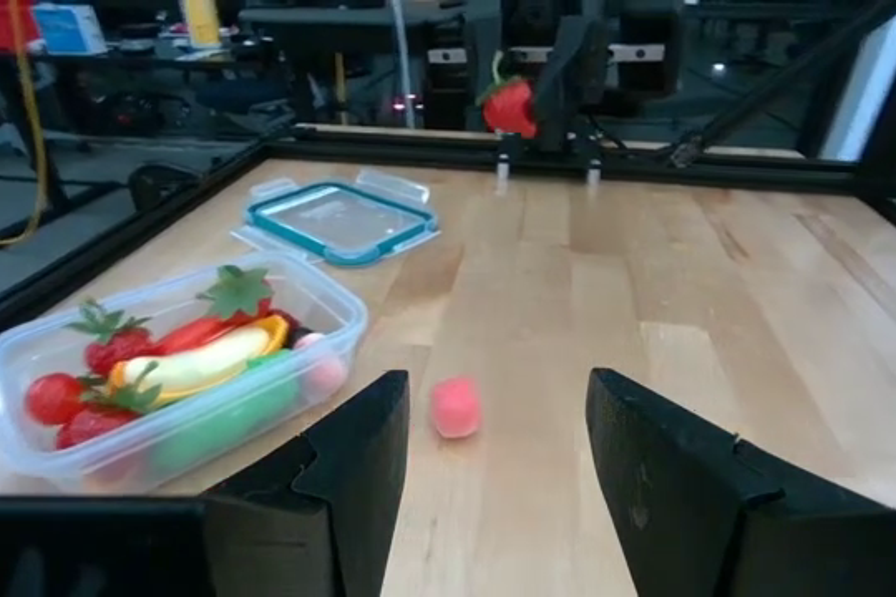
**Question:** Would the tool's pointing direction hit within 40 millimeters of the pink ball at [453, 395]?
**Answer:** No.

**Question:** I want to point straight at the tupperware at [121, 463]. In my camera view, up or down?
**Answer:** Down.

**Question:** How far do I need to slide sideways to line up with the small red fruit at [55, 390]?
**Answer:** 196 millimeters left.

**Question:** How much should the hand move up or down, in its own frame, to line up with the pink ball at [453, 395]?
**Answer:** 87 millimeters down.

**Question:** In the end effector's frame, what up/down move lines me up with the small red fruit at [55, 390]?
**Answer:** 70 millimeters down.

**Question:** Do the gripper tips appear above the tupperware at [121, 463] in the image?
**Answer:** Yes.

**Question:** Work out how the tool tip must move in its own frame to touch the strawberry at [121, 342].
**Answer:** 182 millimeters left, 60 millimeters down, 161 millimeters forward.

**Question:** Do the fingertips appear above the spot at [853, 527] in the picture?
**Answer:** Yes.

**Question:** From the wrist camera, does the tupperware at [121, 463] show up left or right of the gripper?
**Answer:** Left.

